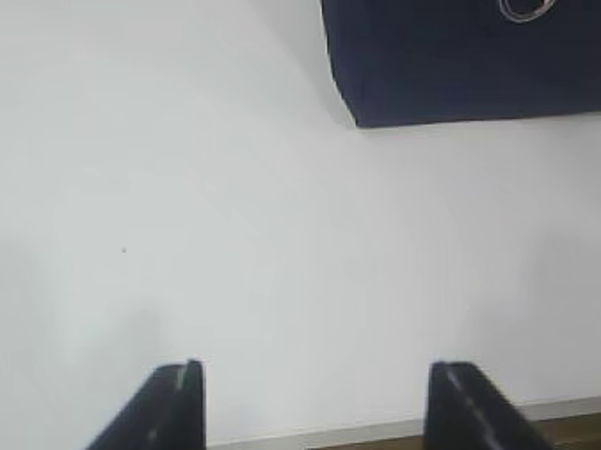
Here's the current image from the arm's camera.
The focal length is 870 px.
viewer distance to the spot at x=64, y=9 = 49.9 cm
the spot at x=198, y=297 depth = 39.6 cm
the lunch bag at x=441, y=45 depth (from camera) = 38.8 cm
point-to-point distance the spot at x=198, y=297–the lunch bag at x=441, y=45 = 15.8 cm
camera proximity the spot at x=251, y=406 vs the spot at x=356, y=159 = the spot at x=251, y=406
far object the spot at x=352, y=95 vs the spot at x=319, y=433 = the spot at x=352, y=95
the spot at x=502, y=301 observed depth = 38.0 cm
